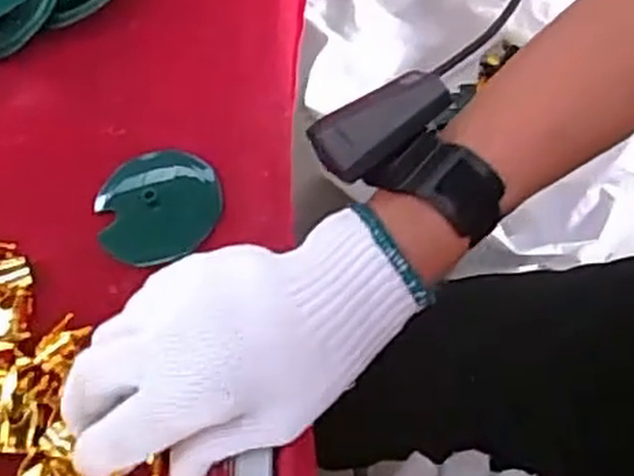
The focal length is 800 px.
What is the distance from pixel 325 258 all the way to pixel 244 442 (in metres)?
0.095

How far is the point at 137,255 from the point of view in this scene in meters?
0.468

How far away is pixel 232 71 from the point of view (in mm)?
537

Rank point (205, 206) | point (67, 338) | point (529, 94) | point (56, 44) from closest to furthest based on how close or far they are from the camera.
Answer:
point (529, 94)
point (67, 338)
point (205, 206)
point (56, 44)

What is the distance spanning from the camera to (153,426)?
1.175 feet

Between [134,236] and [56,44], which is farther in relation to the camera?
[56,44]

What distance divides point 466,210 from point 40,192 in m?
0.261

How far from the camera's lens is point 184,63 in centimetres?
53.3

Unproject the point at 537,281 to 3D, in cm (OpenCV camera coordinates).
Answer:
(15.6, 3.1, 56.1)

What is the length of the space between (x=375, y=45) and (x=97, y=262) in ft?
1.842

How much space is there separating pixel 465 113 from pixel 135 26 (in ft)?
0.825

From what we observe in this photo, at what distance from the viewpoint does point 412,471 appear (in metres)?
0.452

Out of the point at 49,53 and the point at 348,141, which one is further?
the point at 49,53

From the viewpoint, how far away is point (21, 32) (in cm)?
54.1

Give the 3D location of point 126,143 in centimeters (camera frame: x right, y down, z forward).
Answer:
(-11.8, -5.8, 49.8)

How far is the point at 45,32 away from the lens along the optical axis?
1.767 feet

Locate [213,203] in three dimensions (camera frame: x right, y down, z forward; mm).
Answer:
(-62, -21, 485)

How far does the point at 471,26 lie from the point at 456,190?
2.297ft

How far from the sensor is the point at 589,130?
0.409 m

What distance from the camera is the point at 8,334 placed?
0.442 m

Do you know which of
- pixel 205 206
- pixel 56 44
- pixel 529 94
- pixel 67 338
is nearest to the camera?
pixel 529 94

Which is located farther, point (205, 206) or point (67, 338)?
point (205, 206)

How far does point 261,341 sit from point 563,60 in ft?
0.659
